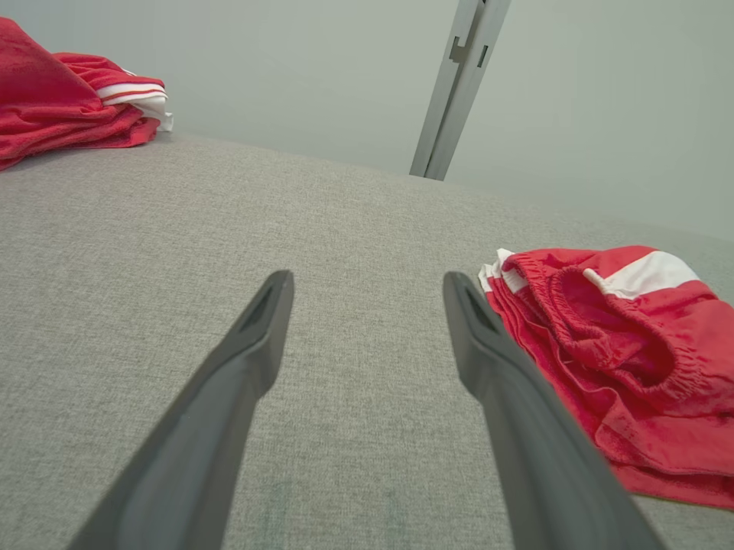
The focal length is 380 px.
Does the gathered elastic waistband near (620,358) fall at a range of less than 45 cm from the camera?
Yes.
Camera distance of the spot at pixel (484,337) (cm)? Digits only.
8.2
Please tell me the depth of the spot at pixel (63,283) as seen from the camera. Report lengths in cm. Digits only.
20.5
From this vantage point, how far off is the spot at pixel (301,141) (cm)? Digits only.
69.2
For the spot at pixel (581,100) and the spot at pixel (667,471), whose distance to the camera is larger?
spot at pixel (581,100)
